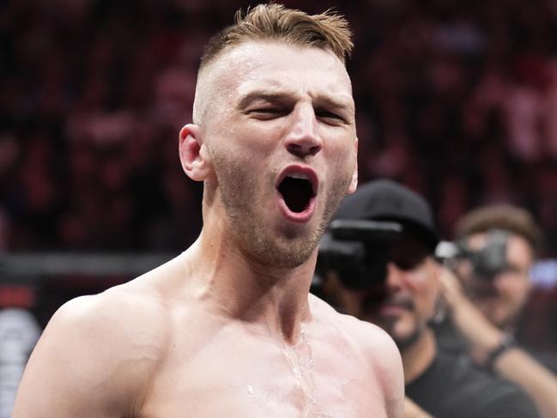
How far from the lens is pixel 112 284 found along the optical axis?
1006cm

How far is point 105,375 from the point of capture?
3.29 meters

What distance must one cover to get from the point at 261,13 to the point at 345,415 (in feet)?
2.61

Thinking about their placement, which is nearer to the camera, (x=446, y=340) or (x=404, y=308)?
(x=404, y=308)

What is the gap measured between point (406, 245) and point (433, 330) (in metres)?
1.89

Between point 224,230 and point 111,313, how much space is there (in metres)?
0.45

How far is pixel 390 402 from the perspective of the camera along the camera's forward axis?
13.3 feet

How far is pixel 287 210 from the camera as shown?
3.54m

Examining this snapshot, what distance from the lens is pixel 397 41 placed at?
1697 centimetres

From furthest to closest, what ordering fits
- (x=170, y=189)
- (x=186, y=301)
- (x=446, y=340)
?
(x=170, y=189), (x=446, y=340), (x=186, y=301)

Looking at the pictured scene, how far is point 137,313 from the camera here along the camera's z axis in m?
3.45

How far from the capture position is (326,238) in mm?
5453

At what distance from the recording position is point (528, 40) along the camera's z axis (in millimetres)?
17000

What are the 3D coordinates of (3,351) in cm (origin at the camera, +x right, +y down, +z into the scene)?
(-119, 62, 877)

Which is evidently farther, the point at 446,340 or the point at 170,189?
the point at 170,189

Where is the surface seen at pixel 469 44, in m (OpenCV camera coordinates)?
(1.61, -1.39, 17.05)

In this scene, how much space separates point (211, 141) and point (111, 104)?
41.2ft

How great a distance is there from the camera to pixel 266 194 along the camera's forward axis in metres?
3.55

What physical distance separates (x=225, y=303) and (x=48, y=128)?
482 inches

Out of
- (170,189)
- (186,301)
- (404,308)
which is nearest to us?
(186,301)

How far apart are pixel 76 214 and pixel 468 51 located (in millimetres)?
4060

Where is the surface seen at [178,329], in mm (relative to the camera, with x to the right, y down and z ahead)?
(-175, 212, 3557)

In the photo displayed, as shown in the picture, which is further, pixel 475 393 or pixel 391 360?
pixel 475 393
